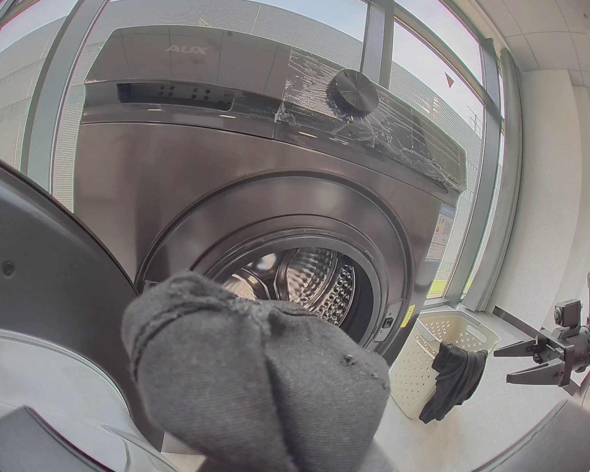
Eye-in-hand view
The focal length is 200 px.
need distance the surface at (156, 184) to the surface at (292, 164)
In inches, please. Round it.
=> 5
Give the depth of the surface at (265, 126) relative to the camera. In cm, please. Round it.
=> 18
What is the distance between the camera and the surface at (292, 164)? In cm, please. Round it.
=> 20
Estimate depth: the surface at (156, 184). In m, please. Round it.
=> 0.17
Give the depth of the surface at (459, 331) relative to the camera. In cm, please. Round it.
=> 67
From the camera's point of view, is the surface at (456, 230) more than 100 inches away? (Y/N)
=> N
